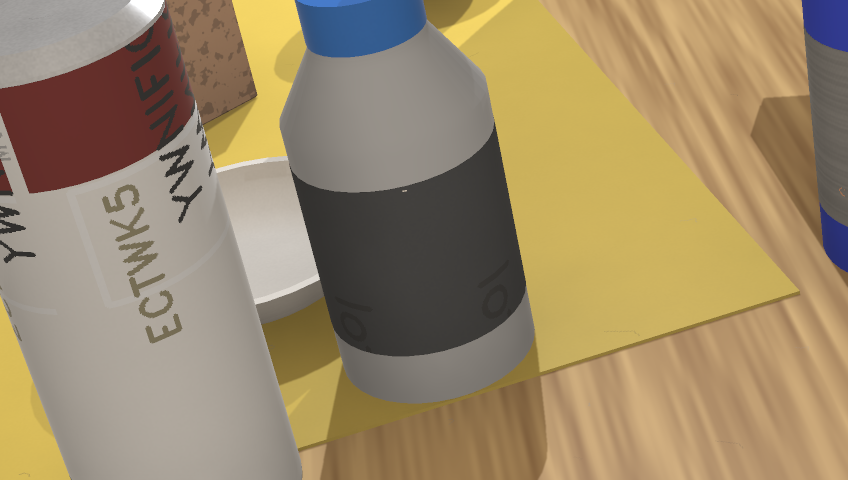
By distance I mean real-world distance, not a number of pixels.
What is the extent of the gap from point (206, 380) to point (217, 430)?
0.044 feet

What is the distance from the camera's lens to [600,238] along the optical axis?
48.8 cm

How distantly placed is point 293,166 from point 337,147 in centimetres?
2.1

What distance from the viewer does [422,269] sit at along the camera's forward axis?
415 mm

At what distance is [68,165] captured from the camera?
13.36 inches

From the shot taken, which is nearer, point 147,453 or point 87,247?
point 87,247

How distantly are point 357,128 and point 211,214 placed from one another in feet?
0.16

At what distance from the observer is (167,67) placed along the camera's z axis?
34.9 cm

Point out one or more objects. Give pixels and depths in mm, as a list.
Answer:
- bottle [405,202]: 406 mm

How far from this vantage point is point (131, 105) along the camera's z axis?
0.34m

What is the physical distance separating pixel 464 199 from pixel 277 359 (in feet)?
0.28

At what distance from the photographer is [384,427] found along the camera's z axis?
432 mm

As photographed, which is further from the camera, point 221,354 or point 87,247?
point 221,354

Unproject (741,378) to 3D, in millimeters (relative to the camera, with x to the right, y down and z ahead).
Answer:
(78, 34, 421)

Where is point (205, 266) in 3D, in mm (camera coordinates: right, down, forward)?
(-47, 6, 366)

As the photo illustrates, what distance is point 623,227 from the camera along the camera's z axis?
1.609ft

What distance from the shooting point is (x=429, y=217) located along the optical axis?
0.41 meters

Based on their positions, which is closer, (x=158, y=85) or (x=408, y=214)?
(x=158, y=85)
